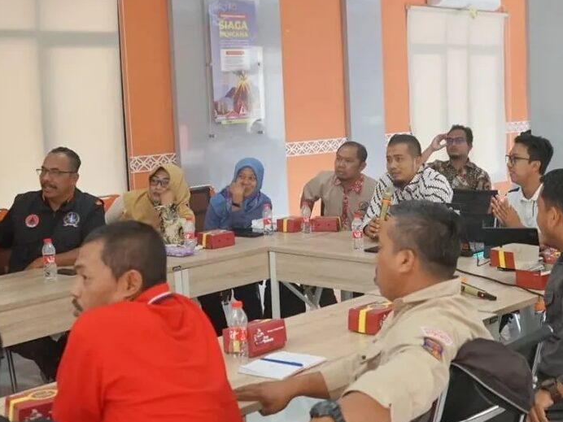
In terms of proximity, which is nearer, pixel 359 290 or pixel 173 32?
pixel 359 290

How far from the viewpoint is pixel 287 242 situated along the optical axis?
5062mm

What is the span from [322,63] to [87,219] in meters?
5.03

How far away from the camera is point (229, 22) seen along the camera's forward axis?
26.6 feet

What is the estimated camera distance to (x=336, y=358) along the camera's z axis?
2.78m

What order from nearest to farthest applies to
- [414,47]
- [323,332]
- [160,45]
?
[323,332], [160,45], [414,47]

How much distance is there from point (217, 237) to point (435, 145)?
318 cm

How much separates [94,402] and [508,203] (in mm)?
3351

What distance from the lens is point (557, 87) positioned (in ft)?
19.7

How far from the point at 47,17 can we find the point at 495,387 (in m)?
5.75

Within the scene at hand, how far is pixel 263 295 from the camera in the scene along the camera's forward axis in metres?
5.59

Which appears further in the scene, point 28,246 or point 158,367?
point 28,246

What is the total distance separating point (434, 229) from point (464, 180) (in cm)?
443

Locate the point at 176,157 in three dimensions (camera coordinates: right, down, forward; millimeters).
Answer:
(-883, -453, 7874)

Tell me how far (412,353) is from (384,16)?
27.8 ft

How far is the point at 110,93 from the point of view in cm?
743

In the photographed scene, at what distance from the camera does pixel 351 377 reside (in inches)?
90.4

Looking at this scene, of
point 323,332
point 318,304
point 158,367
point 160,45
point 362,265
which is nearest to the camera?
point 158,367

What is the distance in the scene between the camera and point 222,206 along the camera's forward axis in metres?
5.59

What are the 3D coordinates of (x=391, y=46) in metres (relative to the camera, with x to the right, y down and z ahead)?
(1.18, -1.76, 10.11)

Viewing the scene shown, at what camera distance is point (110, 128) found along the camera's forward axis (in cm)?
743

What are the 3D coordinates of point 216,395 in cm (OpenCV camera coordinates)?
(-13, 35, 178)
